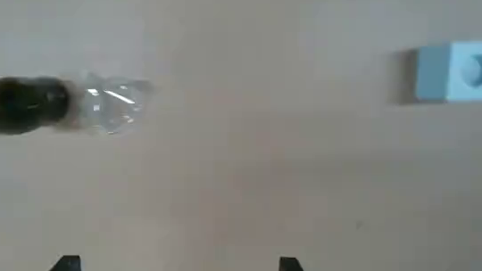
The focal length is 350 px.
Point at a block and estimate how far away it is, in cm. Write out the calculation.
Position in the image: (450, 68)
Endpoints: (450, 43), (450, 101)
Size in the image = 101 - 43 = 58 px
Physical size ≈ 8.9 cm
Depth = focal length · physical size / size in the image = 350 · 8.9 / 58 = 53.7 cm
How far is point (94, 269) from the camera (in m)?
0.69
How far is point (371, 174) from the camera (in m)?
0.65
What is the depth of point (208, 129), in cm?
63.5
